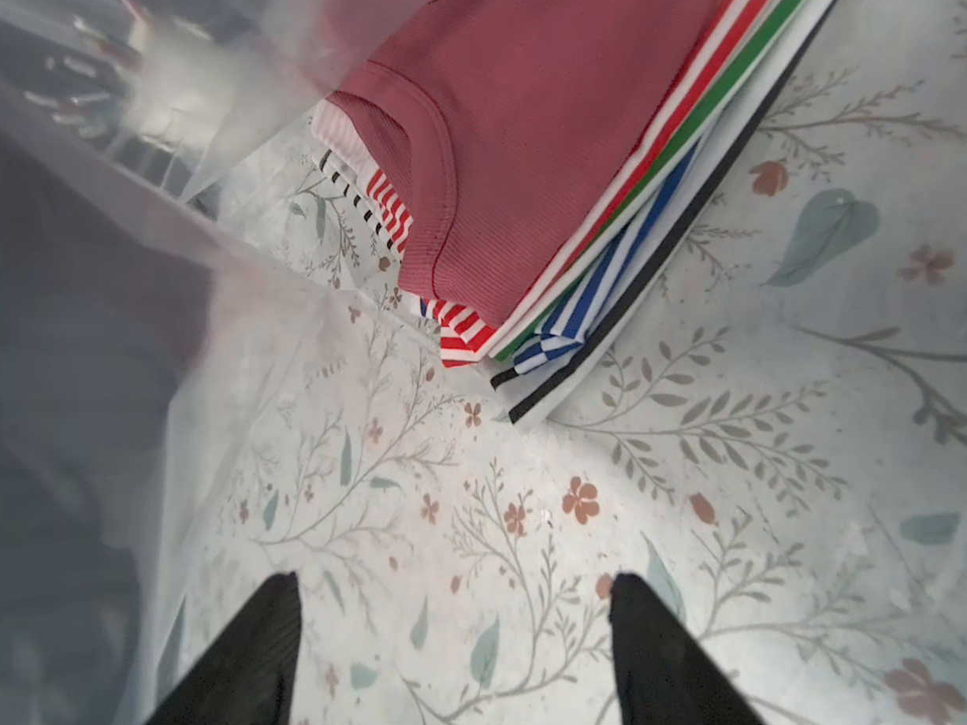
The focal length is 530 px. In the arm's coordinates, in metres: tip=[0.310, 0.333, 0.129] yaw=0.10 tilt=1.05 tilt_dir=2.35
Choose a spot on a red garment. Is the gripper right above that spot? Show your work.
Red garment: pixel (500, 105)
Going straight down, the gripper lands at: (728, 546)
Error right in the image ≈ -0.054 m
Error up in the image ≈ 0.158 m
Image right, in the arm's axes = (cos(yaw), sin(yaw)) = (cos(0.10), sin(0.10)) = (0.995, 0.100)
Image up, in the arm's axes = (-sin(yaw), cos(yaw)) = (-0.100, 0.995)
Move = error right × image right + error up × image up = -0.054 × (0.995, 0.100) + 0.158 × (-0.100, 0.995) = (-0.070, 0.152) m
New position = tip + move = (0.310, 0.333) + (-0.070, 0.152) = (0.240, 0.485) m
Distance to move = √((-0.070)² + 0.152²) = 0.167 m
Lined up (within 0.02 m)? 0.167 ≥ 0.02, so no
